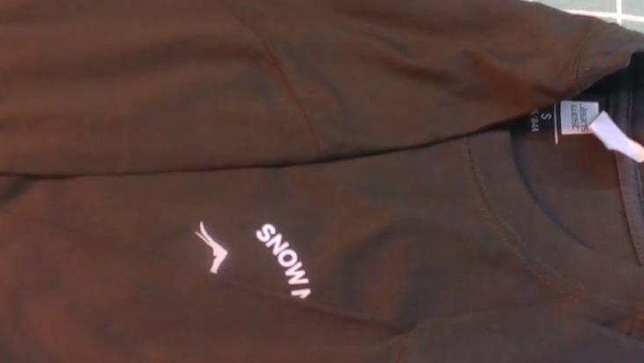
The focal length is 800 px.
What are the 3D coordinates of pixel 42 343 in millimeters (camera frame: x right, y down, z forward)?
(-125, 73, 364)

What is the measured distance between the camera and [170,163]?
1.329ft

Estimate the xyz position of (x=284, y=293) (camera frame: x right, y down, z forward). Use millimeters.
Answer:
(-17, 52, 371)

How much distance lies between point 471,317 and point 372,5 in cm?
18.4

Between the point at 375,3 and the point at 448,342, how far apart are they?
0.638ft

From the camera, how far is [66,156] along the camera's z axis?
40.8cm

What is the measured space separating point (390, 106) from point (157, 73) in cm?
12.4

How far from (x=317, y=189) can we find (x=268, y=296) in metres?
0.060

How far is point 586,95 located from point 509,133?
1.84 inches

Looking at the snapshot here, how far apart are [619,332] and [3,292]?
281mm

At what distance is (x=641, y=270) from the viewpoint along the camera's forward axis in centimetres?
36.1

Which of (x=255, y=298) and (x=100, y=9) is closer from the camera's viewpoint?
(x=255, y=298)

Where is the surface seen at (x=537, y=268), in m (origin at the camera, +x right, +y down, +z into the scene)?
(0.101, 0.041, 0.371)

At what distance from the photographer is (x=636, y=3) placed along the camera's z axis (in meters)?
0.448

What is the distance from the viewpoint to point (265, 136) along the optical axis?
0.410 meters

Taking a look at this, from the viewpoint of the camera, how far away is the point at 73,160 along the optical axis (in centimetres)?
40.7

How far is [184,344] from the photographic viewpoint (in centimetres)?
36.2

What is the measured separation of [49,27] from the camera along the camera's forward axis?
1.465ft

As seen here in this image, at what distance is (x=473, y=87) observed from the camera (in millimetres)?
420
